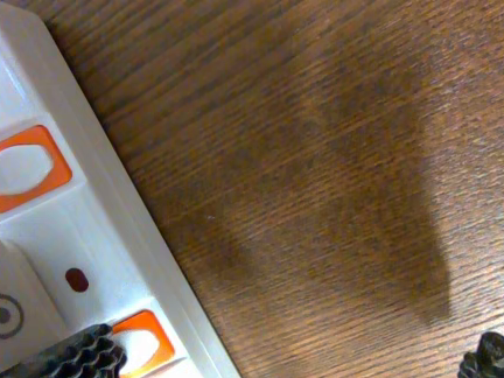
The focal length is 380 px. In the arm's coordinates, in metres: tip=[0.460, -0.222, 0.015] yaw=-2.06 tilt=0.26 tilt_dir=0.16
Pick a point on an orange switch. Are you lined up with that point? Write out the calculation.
Orange switch: pixel (18, 169)
Spot straight below the gripper: (307, 306)
Gap right in the image ≈ -0.070 m
Gap up in the image ≈ 0.043 m
Image right, in the arm's axes = (cos(yaw), sin(yaw)) = (cos(-2.06), sin(-2.06)) = (-0.470, -0.883)
Image up, in the arm's axes = (-sin(yaw), cos(yaw)) = (0.883, -0.470)
Move = gap right × image right + gap up × image up = -0.070 × (-0.470, -0.883) + 0.043 × (0.883, -0.470) = (0.071, 0.042) m
Goal = tip + move = (0.460, -0.222) + (0.071, 0.042) = (0.531, -0.180) m
Length of the move = √(0.071² + 0.042²) = 0.082 m
Lined up (within 0.02 m)? 0.082 ≥ 0.02, so no
